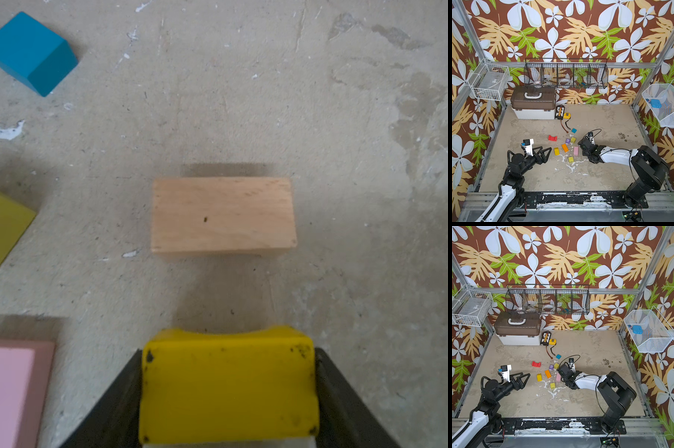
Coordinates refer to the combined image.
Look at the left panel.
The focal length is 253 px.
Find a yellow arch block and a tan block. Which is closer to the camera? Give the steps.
Yellow arch block: pixel (229, 372), depth ≈ 8.2 cm
Tan block: pixel (223, 215), depth ≈ 10.2 cm
Depths: 8.2 < 10.2
Closer to the camera: yellow arch block
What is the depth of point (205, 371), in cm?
8.2
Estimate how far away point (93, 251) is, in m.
0.12
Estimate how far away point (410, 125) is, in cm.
15.8
